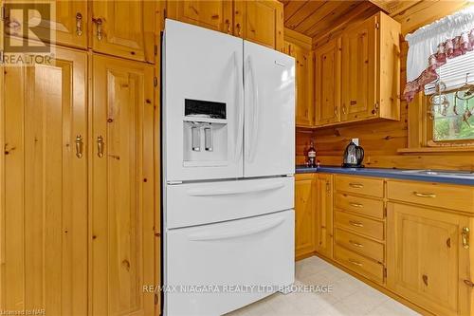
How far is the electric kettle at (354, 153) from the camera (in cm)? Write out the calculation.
Opposite edges: (353, 138), (353, 167)
True span ~ 29.4 cm
Span in the image = 167 - 138 = 29 px
Focal length ~ 230 px
Depth = focal length * true span / span in the image = 230 * 29.4 / 29 = 233.2 cm
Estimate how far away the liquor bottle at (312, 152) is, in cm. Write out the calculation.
Opposite edges: (311, 141), (312, 167)
True span ~ 31.9 cm
Span in the image = sqrt((312 - 311)**2 + (167 - 141)**2) = 26 px
Depth = focal length * true span / span in the image = 230 * 31.9 / 26 = 282.2 cm
